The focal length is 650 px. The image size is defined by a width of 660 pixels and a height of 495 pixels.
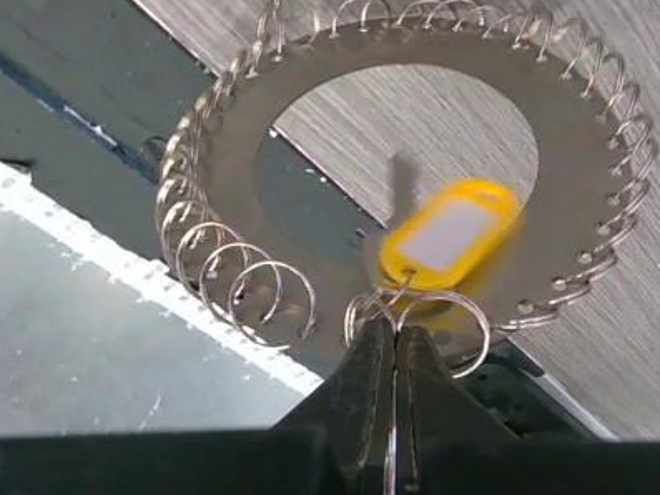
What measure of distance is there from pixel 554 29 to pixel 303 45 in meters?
0.093

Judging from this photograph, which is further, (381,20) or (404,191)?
(404,191)

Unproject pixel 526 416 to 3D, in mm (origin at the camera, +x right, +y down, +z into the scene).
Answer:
(124, 107, 400)

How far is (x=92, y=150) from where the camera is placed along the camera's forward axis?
0.958ft

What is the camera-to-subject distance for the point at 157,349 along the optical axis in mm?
388

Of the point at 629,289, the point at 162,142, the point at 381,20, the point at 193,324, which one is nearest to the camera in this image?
the point at 381,20

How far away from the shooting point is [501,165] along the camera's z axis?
0.278 metres

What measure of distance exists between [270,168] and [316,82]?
0.050m

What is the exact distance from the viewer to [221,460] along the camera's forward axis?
0.034 meters

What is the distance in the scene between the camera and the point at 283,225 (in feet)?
1.023

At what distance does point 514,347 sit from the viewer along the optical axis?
1.198 feet

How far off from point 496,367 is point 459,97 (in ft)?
0.605

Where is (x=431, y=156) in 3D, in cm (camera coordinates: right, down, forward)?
(4.4, -3.9, 27.9)

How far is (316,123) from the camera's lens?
27.3cm

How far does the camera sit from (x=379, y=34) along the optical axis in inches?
9.54

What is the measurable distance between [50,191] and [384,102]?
0.159m

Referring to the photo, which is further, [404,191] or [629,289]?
[629,289]

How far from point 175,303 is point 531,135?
20.5 centimetres

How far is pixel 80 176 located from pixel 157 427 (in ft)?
0.683

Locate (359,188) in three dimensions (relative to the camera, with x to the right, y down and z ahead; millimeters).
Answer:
(14, -27, 295)

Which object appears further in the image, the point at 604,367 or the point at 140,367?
the point at 140,367

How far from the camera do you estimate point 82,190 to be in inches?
12.14

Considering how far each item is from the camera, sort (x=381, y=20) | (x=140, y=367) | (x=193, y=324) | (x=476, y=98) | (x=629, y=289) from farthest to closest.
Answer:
(x=140, y=367)
(x=193, y=324)
(x=629, y=289)
(x=476, y=98)
(x=381, y=20)
